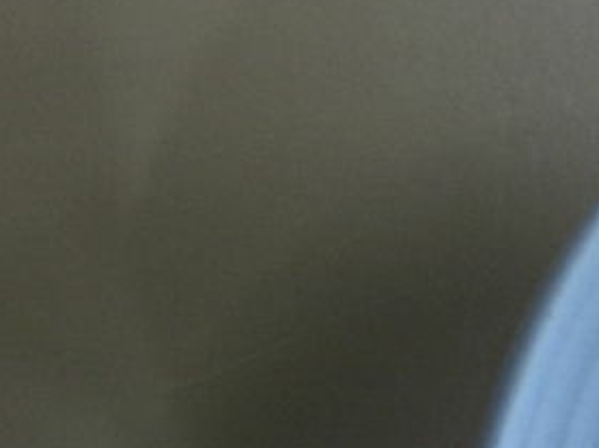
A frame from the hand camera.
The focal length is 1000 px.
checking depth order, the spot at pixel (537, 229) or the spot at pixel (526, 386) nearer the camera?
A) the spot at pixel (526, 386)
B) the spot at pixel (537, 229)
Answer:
A
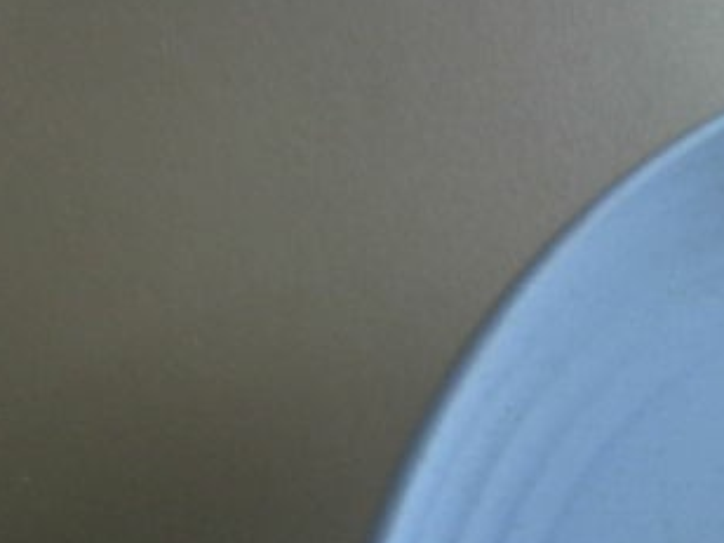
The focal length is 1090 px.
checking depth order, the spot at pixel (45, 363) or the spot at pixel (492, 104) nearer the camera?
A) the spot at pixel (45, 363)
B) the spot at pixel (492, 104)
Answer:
A
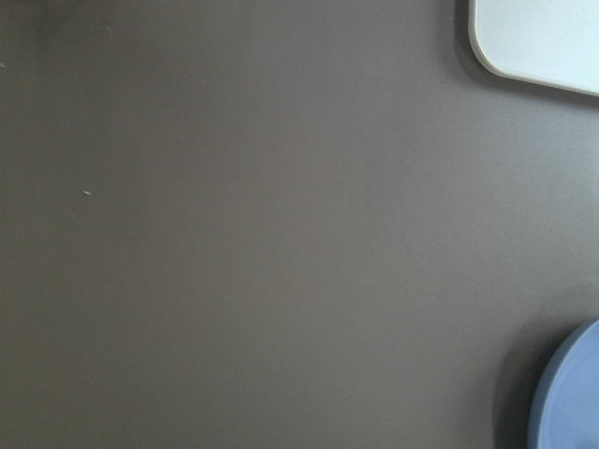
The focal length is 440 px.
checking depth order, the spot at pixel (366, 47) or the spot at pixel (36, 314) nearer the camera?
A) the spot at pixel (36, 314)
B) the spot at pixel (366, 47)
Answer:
A
